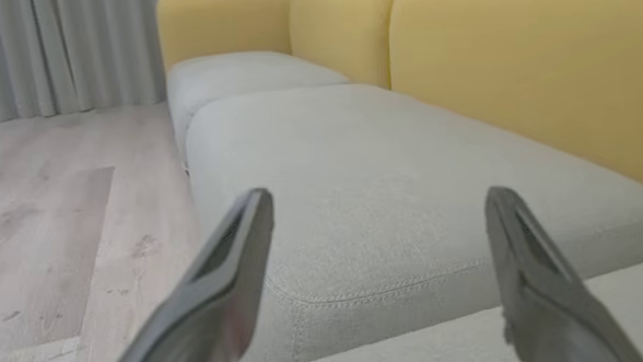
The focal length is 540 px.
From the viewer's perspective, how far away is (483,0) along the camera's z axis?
3.568 feet

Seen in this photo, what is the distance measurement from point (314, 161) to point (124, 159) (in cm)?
166.5

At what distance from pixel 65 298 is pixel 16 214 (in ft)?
2.199

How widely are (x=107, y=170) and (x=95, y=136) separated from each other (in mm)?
655

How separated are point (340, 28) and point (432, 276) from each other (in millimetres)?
1522

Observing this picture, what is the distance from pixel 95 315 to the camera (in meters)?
1.153

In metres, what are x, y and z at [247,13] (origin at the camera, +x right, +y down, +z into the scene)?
(-0.358, -0.821, 2.633)

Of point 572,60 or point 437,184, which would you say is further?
point 572,60

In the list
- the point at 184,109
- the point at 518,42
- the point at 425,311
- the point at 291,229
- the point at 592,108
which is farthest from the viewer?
the point at 184,109

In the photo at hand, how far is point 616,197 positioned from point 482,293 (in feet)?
0.834

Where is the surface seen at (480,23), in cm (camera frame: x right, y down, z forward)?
(33.9, -33.7, 110.2)

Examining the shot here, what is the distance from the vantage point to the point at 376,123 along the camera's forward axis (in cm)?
101.9

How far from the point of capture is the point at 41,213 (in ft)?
5.714

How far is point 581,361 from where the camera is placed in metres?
0.068

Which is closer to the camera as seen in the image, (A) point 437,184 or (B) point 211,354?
(B) point 211,354

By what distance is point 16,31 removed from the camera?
3.147 m

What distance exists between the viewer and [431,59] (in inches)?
52.60

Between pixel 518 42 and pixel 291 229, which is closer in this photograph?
pixel 291 229

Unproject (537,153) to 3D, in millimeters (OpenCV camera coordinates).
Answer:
(333, -43, 795)

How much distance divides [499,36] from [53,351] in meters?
1.052

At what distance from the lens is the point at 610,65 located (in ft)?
2.544

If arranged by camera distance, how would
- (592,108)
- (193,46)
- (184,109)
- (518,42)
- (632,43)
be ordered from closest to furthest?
(632,43), (592,108), (518,42), (184,109), (193,46)

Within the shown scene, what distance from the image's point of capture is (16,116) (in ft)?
10.711
